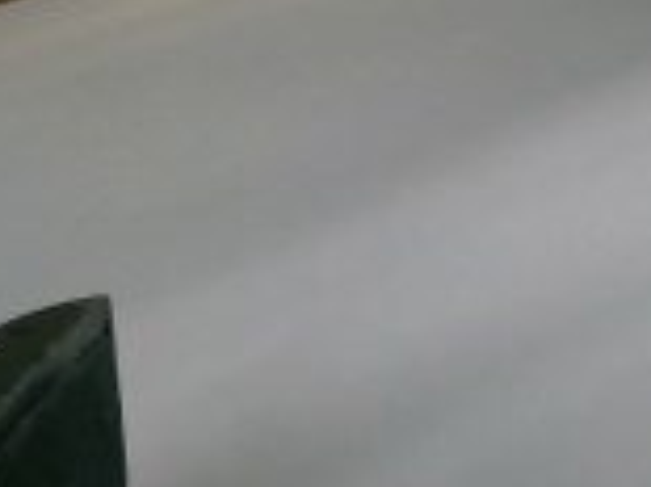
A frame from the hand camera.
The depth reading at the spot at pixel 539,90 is 10.3 inches.
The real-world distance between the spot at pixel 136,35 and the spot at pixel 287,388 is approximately 5.0 inches.
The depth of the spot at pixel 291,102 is 10.2 inches.
